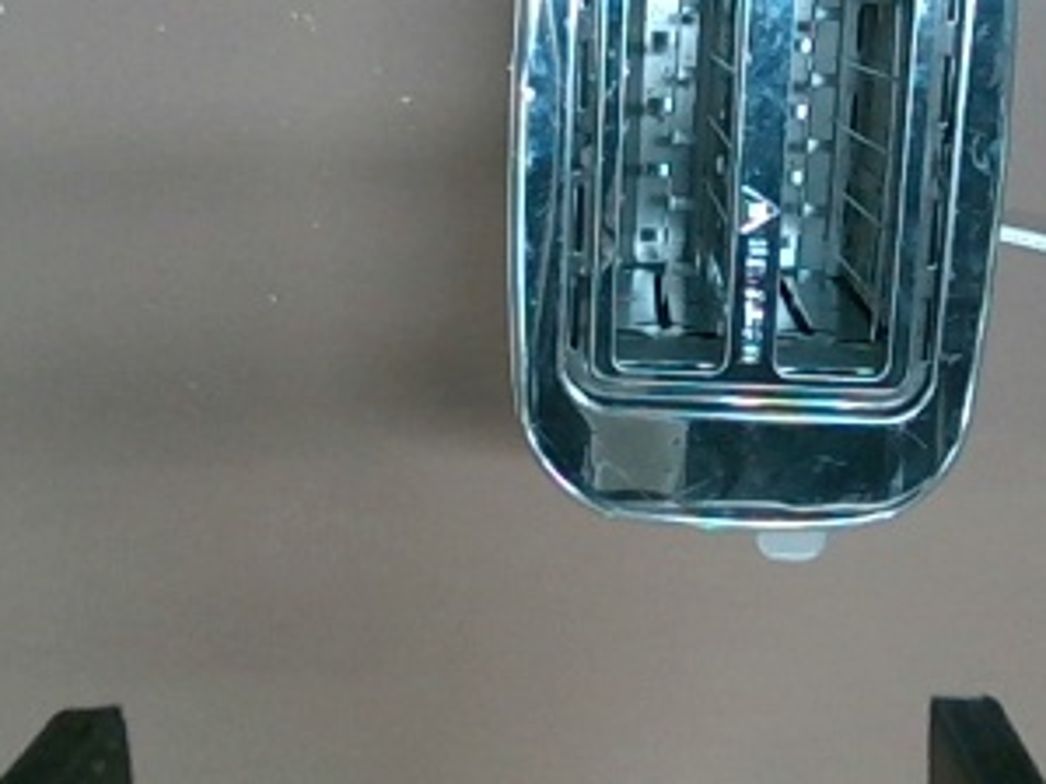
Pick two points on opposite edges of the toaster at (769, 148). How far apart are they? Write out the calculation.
Physical size ≈ 15.5 cm
Edge pixels: (512, 148), (1005, 148)
Size in the image = 1005 - 512 = 493 px
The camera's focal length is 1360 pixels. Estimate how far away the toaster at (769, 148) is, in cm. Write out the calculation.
Distance from the camera = focal length × physical size / size in the image = 1360 × 15.5 / 493 = 42.8 cm
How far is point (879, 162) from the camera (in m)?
0.446
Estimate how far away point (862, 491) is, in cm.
44.1
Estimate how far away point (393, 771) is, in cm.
65.8
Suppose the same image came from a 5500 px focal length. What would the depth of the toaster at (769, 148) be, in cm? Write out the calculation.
Distance from the camera = focal length × physical size / size in the image = 5500 × 15.5 / 493 = 172.9 cm
